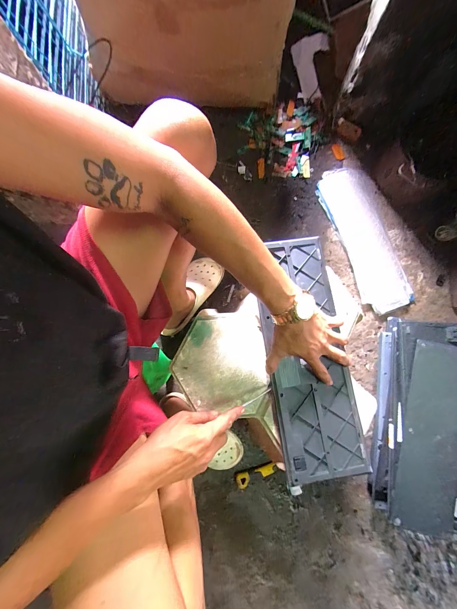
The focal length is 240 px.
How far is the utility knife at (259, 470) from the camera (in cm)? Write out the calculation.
Opposite edges: (236, 484), (275, 463)
True size parallel to the image plane: about 12.0 cm
Size in the image = sqrt((275 - 236)^2 + (484 - 463)^2) = 44 px
Distance = focal length * true size / size in the image = 240 * 12.0 / 44 = 65.5 cm
